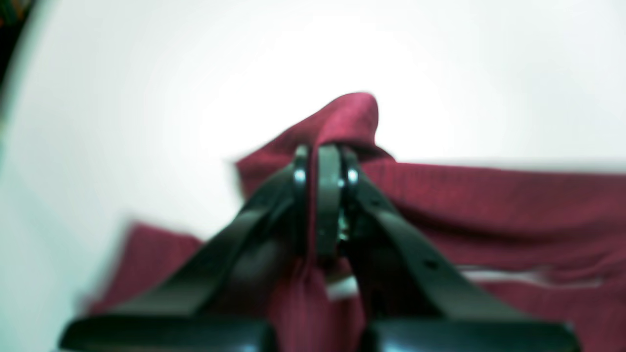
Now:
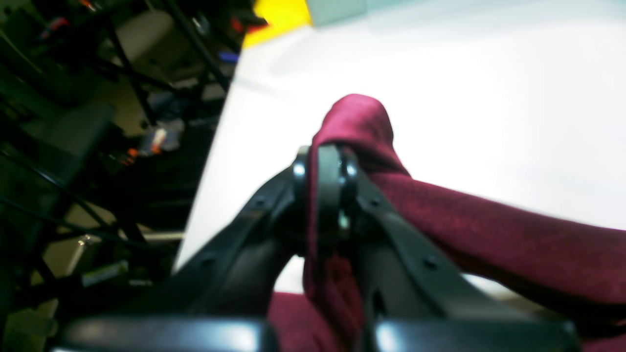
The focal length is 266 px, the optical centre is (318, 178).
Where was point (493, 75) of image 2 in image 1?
out of view
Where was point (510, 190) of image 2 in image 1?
[492, 119]
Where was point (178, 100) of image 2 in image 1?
out of view
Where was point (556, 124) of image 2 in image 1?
[556, 44]
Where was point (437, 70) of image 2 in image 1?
out of view
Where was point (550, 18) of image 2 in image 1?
out of view
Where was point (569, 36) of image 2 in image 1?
out of view
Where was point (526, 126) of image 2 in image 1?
[523, 40]
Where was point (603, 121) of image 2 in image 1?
[605, 50]
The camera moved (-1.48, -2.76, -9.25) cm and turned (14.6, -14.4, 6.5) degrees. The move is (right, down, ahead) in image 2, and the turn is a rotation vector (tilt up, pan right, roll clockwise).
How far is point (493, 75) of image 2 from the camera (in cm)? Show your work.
In image 1: out of view, so can't triangulate
Depth ≈ 34.1 cm
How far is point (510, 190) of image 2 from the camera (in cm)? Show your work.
In image 1: (492, 119)
Lens distortion: small
With the camera's turn undone = (492, 119) rotated by (-14.6, 14.4, -6.5) degrees = (593, 155)
Disparity in x = 593 - 510 = 83 px
Pixels from centre = 593 - 318 = 275 px
Depth = (focal length · move right - pixels from centre · move ahead) / disparity = (266 · (-1.48) - 275 · (-9.25)) / 83 = (-393.68 - (-2543.75)) / 83 = 2150.07 / 83 = 25.9 cm
